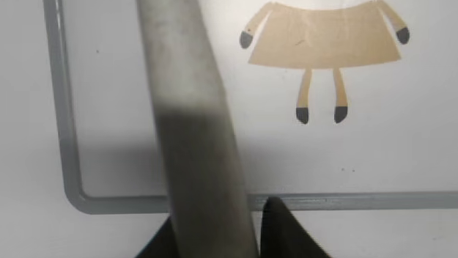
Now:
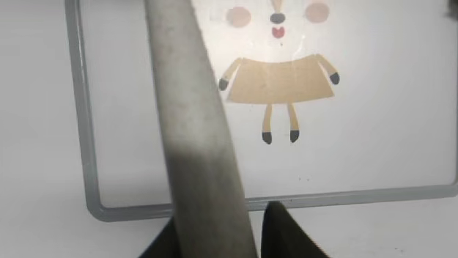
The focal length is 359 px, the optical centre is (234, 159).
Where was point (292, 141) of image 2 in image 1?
[337, 121]
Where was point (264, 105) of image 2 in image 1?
[302, 71]
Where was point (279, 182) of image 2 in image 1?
[315, 175]
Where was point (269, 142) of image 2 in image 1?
[305, 121]
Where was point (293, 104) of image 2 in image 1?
[341, 70]
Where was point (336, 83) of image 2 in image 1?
[405, 42]
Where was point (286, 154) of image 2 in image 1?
[328, 137]
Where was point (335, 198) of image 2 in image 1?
[388, 199]
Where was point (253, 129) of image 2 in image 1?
[284, 103]
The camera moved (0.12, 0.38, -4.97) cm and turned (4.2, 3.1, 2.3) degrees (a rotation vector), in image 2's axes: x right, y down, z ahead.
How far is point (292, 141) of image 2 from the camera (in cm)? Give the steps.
Same point in image 1: (337, 121)
Lens distortion: small
Without the rotation = (337, 121) rotated by (-4.2, -3.1, -2.3) degrees = (315, 144)
Parallax in x = 315 - 292 = 23 px
Pixels from centre = 315 - 234 = 81 px
Depth = (focal length × move right - pixels from centre × move ahead) / parallax = (359 × 0.12 - 81 × (-4.97)) / 23 = (43.08 - (-402.57)) / 23 = 445.65 / 23 = 19.4 cm
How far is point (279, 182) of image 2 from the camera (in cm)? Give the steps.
Same point in image 1: (315, 175)
Lens distortion: small
Without the rotation = (315, 175) rotated by (-4.2, -3.1, -2.3) degrees = (296, 198)
Parallax in x = 296 - 279 = 17 px
Pixels from centre = 296 - 234 = 62 px
Depth = (focal length × move right - pixels from centre × move ahead) / parallax = (359 × 0.12 - 62 × (-4.97)) / 17 = (43.08 - (-308.14)) / 17 = 351.22 / 17 = 20.7 cm
